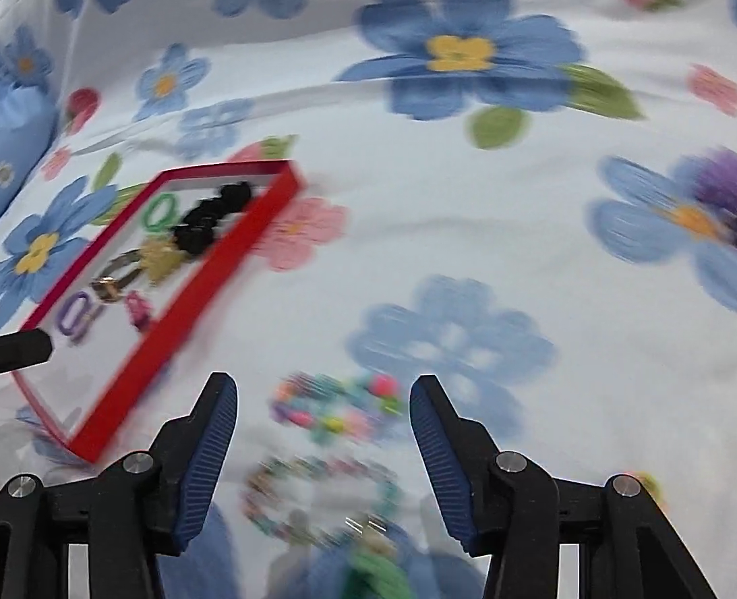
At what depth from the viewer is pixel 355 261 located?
27.8 cm

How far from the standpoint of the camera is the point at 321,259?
289 mm

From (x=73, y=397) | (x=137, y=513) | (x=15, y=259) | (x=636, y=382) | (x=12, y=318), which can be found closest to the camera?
(x=137, y=513)

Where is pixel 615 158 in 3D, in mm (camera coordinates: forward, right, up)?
(280, 203, 108)

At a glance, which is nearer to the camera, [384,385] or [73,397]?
[384,385]

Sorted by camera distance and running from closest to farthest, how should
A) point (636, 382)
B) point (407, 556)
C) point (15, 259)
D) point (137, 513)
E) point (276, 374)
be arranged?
point (137, 513)
point (407, 556)
point (636, 382)
point (276, 374)
point (15, 259)

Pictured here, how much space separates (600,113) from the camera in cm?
31.8

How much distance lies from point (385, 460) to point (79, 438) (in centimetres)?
18.5

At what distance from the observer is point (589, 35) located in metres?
0.362

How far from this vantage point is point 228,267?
0.297m

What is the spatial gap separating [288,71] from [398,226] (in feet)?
1.061

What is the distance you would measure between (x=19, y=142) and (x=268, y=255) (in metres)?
0.672

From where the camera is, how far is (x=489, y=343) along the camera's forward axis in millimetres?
218

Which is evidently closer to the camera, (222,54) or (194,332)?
(194,332)

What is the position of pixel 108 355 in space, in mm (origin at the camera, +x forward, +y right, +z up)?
(287, -208, -49)

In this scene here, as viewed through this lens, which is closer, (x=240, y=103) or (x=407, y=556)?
(x=407, y=556)

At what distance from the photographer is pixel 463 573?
0.474 feet

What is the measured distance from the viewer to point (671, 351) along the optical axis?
0.588ft

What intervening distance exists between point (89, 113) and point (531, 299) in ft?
2.535

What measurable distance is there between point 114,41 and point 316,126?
1.445ft

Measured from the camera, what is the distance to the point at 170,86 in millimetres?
510

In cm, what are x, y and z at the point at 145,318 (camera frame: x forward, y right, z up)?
(28.1, -16.7, -1.6)

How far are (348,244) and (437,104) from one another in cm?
18.5
